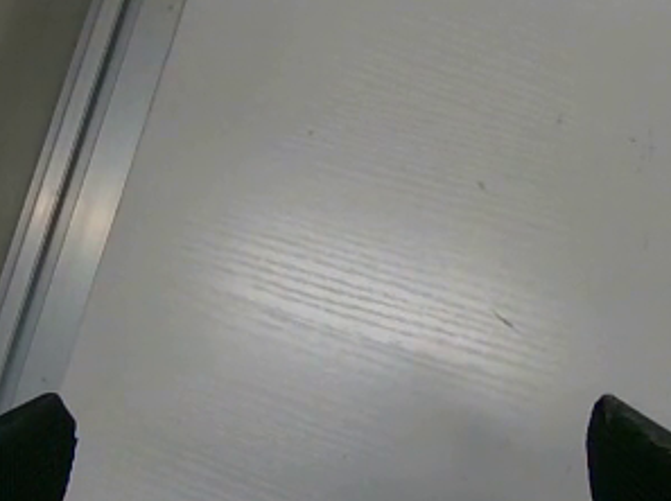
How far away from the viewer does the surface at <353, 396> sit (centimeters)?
37.5 cm

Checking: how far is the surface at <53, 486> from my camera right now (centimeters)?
14.0 cm

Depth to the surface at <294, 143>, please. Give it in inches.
15.5 in

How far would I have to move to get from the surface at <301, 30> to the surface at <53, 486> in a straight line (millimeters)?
294 mm

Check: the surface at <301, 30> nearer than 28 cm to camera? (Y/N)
N

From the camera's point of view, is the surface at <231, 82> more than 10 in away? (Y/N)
Y

